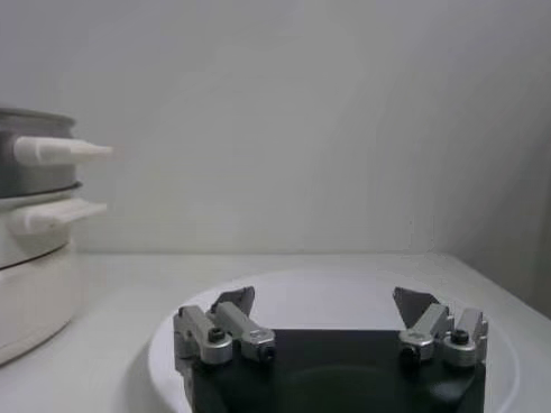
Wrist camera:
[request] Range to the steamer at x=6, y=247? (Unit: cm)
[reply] around 33.8 centimetres
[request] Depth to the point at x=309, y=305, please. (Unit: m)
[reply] around 0.440 metres
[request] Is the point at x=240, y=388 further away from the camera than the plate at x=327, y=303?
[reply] no
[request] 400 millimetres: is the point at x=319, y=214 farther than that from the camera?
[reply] yes
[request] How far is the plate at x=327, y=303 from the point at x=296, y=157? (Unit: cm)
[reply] around 29.9 centimetres
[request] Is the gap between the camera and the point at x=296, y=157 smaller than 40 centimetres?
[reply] no
